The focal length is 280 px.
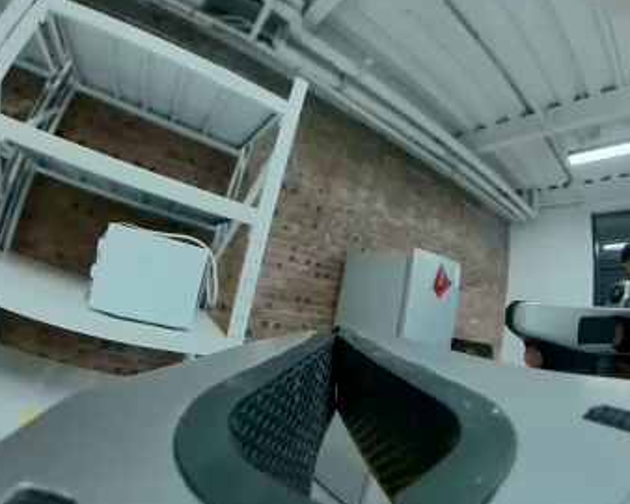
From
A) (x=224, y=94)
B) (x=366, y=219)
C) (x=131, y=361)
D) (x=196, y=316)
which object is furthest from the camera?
(x=366, y=219)

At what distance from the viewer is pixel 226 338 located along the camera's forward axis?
87.4 centimetres

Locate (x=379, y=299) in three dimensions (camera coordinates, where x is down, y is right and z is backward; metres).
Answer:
(0.269, 0.352, -1.565)

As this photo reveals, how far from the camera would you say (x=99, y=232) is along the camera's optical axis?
117.7 cm

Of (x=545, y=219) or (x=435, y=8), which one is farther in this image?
(x=545, y=219)

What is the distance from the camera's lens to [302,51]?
142.8cm

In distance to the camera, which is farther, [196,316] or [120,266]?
[196,316]

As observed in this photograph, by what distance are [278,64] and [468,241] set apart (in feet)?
8.527

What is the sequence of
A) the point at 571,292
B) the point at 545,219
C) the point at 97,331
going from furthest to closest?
the point at 545,219
the point at 571,292
the point at 97,331

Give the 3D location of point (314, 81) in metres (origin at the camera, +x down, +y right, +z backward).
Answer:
(-1.077, -0.012, -1.573)

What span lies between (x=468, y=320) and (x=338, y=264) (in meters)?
1.878

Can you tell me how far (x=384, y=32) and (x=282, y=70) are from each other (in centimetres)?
75.1

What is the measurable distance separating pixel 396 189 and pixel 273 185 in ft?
5.160

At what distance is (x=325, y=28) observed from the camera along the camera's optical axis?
1495mm

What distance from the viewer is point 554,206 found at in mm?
3023

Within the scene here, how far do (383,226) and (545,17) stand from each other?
71.68 inches

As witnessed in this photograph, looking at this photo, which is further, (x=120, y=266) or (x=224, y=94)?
(x=224, y=94)

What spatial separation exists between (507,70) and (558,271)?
8.728 feet

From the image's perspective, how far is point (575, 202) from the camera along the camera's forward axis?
2680 millimetres

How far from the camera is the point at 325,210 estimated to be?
6.127ft

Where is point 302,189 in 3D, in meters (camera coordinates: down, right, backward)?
(-0.396, -0.079, -1.767)

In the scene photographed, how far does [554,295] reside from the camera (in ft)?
9.402

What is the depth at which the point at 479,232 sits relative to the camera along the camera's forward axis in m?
3.032
